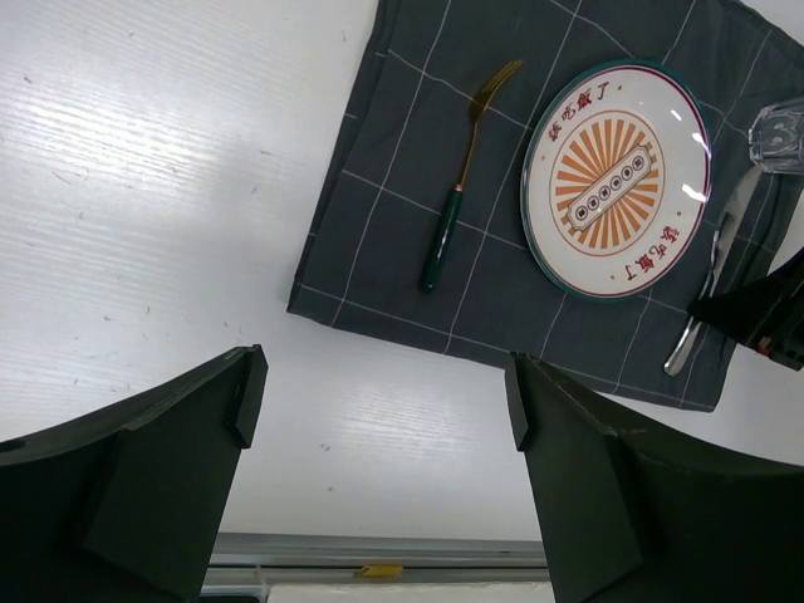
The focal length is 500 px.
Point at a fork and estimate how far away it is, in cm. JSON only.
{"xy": [481, 101], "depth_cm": 37.6}
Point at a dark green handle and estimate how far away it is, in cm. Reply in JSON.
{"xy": [436, 256], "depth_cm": 38.9}
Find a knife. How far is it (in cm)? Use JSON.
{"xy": [735, 207], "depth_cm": 48.5}
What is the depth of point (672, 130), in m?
0.433
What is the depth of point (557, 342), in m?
0.452
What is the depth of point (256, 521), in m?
0.405
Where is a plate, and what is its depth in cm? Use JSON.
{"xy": [616, 176], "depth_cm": 43.1}
